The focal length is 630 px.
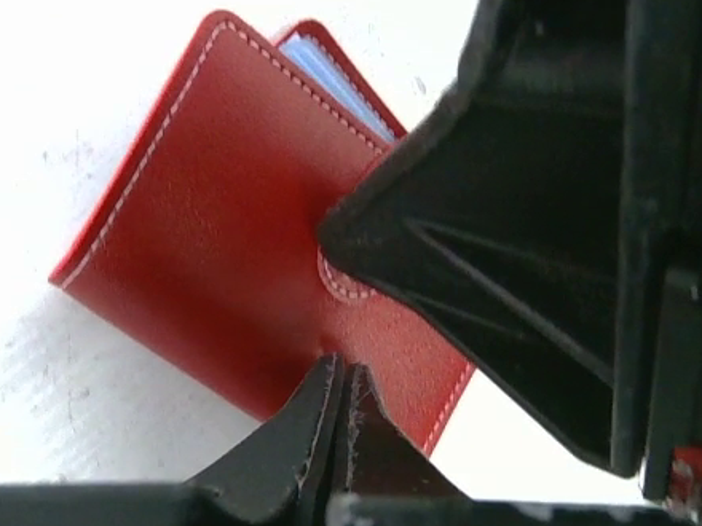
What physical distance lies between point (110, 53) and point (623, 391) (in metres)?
0.118

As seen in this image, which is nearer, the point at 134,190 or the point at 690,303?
the point at 690,303

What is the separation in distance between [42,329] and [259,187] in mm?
55

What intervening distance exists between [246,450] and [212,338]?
0.053 meters

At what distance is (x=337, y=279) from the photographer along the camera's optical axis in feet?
0.492

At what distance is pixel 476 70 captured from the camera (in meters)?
0.064

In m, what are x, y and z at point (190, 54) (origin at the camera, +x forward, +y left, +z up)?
(0.127, 0.032, 0.041)

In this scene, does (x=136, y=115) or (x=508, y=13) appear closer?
(x=508, y=13)

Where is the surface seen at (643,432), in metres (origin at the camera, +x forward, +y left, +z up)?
(0.081, -0.039, -0.022)

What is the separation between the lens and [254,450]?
8.9 cm

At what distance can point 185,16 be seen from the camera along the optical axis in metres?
0.140

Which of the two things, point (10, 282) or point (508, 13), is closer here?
point (508, 13)

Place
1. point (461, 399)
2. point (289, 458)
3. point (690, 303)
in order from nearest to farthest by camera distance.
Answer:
point (690, 303) < point (289, 458) < point (461, 399)

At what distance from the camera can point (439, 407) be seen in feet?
0.556

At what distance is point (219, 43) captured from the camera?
128mm

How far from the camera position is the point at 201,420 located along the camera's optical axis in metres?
0.152

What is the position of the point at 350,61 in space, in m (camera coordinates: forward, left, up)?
(0.154, 0.000, 0.048)

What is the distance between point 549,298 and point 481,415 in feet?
0.365

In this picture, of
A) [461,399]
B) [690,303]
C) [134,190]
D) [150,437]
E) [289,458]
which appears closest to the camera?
[690,303]

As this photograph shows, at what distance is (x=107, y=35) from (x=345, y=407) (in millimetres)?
91

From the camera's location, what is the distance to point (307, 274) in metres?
0.146

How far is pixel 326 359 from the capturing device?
0.141 metres

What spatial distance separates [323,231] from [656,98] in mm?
90
